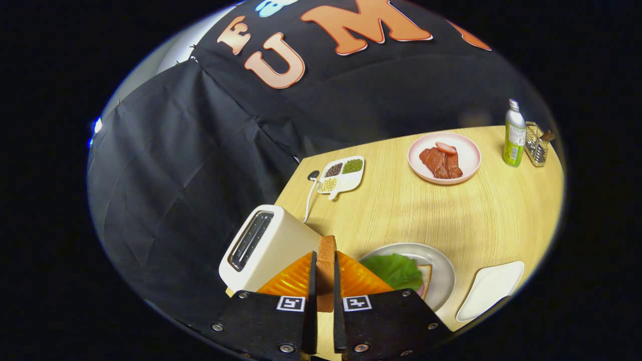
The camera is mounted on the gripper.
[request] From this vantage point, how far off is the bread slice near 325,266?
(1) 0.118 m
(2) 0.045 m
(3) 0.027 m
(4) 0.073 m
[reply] 1
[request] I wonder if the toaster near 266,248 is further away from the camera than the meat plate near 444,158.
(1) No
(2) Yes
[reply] 1
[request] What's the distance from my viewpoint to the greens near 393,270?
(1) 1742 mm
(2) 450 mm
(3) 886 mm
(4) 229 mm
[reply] 4
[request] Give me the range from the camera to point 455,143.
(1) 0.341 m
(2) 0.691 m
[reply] 1
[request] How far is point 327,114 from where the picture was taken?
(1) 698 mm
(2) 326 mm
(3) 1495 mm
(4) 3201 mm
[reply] 1
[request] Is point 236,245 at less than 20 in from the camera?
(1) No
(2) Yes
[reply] 2
